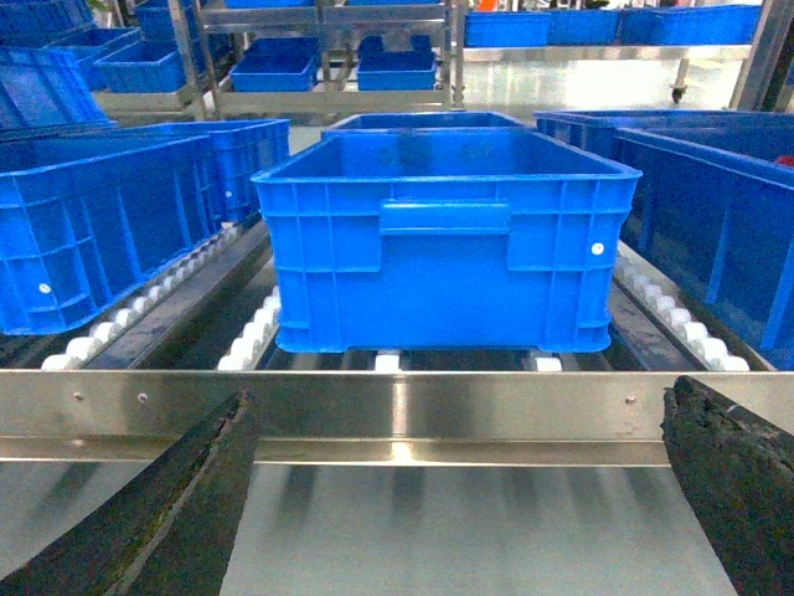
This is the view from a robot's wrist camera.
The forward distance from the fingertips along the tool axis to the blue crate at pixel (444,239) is 0.310 metres.
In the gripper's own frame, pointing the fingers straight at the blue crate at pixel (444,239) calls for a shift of 0.019 metres right and 0.087 metres down.
